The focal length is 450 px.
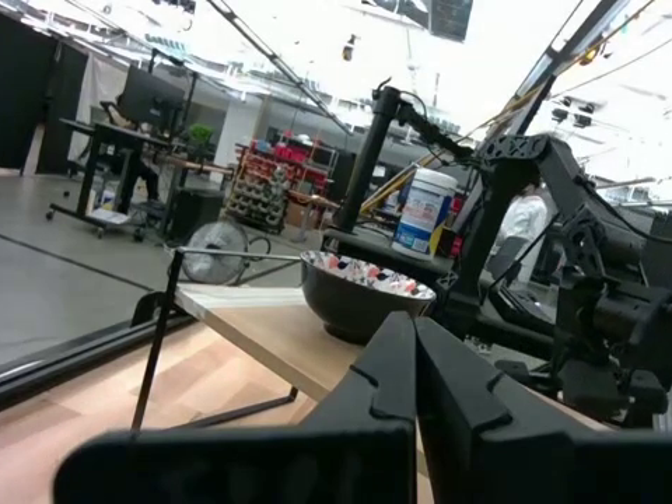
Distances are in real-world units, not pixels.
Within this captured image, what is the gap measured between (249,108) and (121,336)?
9.535 ft

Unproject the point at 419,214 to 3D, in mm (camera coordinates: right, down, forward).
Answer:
(150, -66, 806)

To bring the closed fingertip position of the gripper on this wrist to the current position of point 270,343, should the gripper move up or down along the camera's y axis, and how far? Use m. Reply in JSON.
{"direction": "down", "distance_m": 0.044}

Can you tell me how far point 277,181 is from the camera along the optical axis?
256.8 cm

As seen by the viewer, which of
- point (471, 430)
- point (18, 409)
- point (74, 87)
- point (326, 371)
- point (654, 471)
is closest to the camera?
point (654, 471)

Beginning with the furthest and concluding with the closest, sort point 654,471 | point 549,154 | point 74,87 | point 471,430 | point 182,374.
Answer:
point 74,87, point 549,154, point 182,374, point 471,430, point 654,471

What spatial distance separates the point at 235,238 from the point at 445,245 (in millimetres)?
1419

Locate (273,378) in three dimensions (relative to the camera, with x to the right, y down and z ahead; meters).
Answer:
(-0.069, 0.142, 0.515)

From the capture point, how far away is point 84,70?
2.884 m

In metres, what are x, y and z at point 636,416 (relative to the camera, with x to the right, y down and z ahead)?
(0.326, 0.179, 0.461)

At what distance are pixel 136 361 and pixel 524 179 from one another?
579 millimetres

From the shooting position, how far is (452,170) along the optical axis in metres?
0.860

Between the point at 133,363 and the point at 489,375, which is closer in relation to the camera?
the point at 489,375

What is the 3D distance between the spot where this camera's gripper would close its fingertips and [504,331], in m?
0.700

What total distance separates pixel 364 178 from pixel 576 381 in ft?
1.771

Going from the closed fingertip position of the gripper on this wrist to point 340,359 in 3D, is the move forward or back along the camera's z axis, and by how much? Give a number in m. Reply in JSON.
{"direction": "forward", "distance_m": 0.227}

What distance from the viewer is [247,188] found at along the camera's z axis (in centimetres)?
254.1

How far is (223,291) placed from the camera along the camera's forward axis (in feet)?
1.280

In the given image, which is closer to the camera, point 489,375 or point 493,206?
point 489,375

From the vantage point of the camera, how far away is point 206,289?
38.4 cm

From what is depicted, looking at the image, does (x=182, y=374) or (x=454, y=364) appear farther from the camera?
(x=182, y=374)

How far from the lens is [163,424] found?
394mm

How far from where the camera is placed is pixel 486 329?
75.6cm

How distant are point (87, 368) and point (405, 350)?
453 millimetres

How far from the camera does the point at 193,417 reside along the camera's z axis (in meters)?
0.415

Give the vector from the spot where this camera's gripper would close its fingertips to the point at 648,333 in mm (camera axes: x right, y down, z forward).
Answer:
(288, 61, 310)

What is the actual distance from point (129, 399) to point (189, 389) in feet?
0.171
